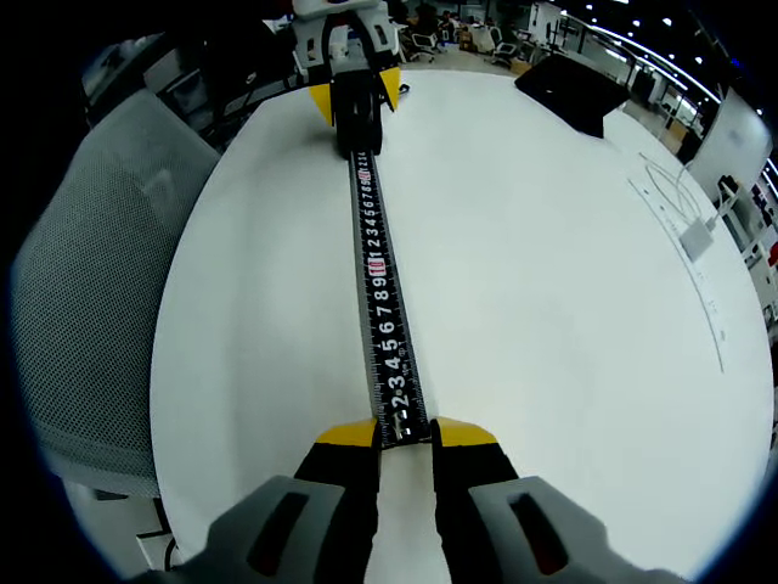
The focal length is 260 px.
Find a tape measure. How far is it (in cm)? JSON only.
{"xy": [398, 400], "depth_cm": 12.1}
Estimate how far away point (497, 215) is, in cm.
18.8
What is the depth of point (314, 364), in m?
0.141
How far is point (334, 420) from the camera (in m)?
0.126
